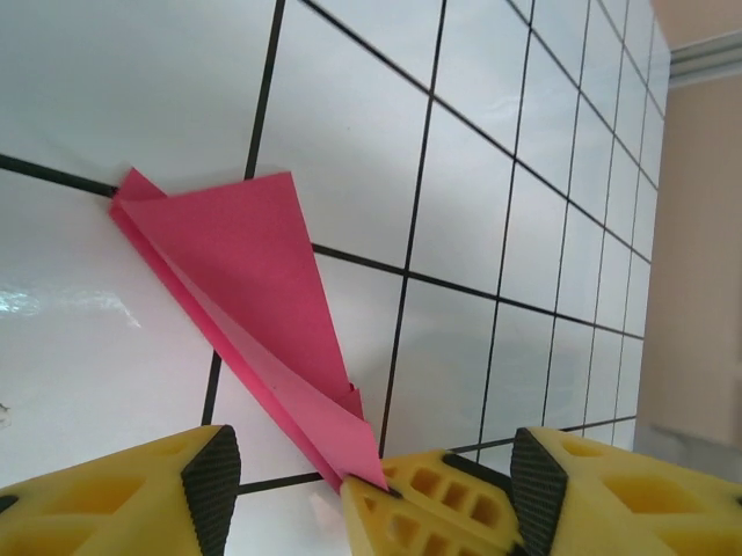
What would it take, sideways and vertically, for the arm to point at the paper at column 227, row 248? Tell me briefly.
Adjust 5.4 centimeters to the left and 0.8 centimeters up.
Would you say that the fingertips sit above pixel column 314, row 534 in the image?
Yes.
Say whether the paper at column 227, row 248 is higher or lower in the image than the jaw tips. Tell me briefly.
The paper at column 227, row 248 is higher in the image.
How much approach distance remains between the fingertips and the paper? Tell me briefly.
Around 8.7 centimeters forward.
